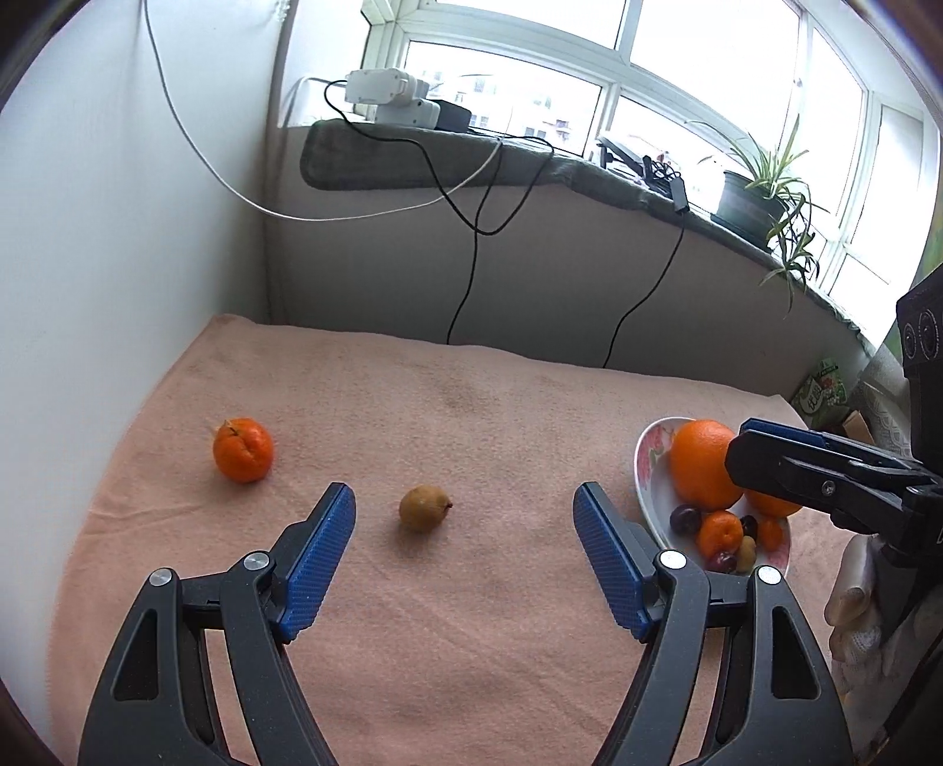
Which way would a fan aimed from the small round brown fruit located at column 423, row 508 at the small orange tangerine located at column 243, row 449 push the air, right or left as seen by the camera? left
To move the small orange tangerine located at column 243, row 449 toward the middle of the image, do I slide it right or left? right
